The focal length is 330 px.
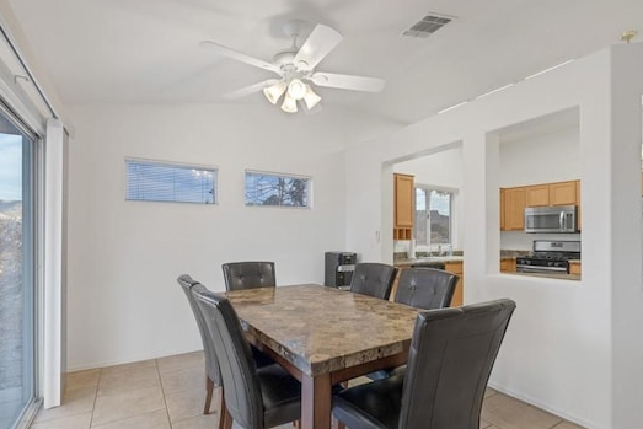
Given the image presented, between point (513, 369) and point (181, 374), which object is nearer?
point (513, 369)

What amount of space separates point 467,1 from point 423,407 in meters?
2.55

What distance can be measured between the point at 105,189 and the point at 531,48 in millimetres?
4199

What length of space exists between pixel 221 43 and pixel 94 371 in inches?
121

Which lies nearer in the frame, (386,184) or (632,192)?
(632,192)

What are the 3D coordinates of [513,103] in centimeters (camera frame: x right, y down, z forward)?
(151, -86, 262)

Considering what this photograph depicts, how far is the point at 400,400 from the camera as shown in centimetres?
148

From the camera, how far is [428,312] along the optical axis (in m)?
1.09

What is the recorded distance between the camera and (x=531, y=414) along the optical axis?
2246 mm

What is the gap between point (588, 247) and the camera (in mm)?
2156

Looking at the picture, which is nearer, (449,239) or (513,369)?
(513,369)

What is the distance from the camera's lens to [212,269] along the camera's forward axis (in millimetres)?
3735

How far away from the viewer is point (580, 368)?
7.04 ft

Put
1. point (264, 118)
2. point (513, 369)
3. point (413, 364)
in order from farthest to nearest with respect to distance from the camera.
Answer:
point (264, 118) → point (513, 369) → point (413, 364)

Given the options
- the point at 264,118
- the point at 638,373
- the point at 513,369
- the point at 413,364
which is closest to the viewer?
the point at 413,364

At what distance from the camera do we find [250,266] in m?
3.10

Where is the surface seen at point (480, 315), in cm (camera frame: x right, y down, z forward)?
(56, 36, 115)

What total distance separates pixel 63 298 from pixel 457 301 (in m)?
4.62

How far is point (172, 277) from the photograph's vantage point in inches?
139

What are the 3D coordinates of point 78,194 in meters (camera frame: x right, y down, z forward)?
(-2.26, -0.18, 3.17)

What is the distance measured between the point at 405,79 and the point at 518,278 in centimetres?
247

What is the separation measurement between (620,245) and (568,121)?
3.54 meters

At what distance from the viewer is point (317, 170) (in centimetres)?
455
